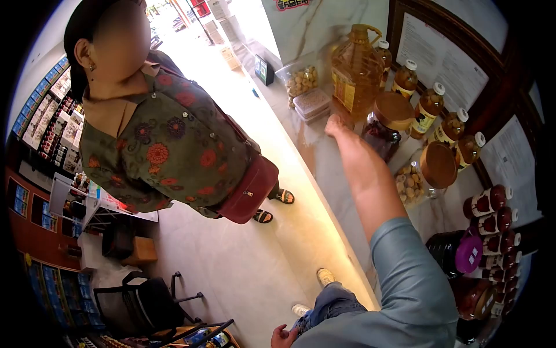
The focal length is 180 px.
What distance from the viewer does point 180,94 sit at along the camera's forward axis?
1.120 ft

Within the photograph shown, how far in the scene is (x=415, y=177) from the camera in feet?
1.22

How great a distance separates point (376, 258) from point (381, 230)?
4.1 cm

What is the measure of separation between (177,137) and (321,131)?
0.47 m

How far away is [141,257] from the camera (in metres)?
1.14

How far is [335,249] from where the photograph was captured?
117.8 cm

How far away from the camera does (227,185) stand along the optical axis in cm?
53.0

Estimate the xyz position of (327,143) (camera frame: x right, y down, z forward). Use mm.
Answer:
(168, -86, 584)

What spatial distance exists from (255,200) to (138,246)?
4.864 ft

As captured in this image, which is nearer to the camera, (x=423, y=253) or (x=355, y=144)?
(x=423, y=253)

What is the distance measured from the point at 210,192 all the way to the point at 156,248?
5.303ft

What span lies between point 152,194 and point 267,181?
393mm

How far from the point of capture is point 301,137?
620 mm

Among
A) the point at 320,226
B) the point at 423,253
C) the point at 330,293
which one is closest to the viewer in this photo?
the point at 423,253

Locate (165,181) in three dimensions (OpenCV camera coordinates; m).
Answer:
(-0.263, 0.029, 0.361)

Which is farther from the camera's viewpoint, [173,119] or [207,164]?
[207,164]

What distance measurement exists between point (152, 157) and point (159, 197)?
0.22m

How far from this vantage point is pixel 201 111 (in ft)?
1.22

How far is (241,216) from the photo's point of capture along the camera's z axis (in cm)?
63.6

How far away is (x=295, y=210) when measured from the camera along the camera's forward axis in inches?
51.62

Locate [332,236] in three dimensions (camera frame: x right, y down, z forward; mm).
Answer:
(408, 499, 1221)

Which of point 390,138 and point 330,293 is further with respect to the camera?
point 330,293

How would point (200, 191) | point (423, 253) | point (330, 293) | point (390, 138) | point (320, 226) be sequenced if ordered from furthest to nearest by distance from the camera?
point (320, 226) > point (330, 293) > point (200, 191) > point (390, 138) > point (423, 253)
